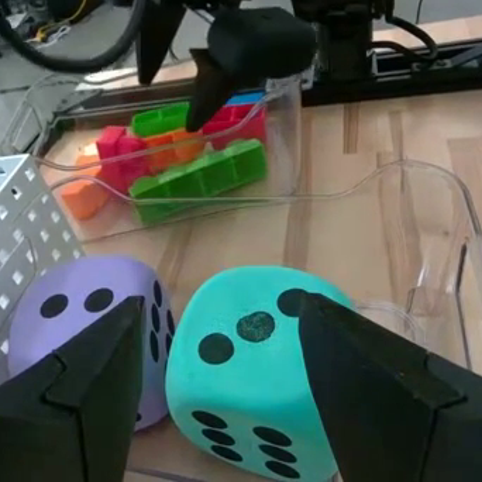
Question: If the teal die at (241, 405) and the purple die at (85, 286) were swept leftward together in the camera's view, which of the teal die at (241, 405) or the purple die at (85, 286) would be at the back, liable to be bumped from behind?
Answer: The teal die

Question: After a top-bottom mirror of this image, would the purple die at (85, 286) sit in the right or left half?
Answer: Left

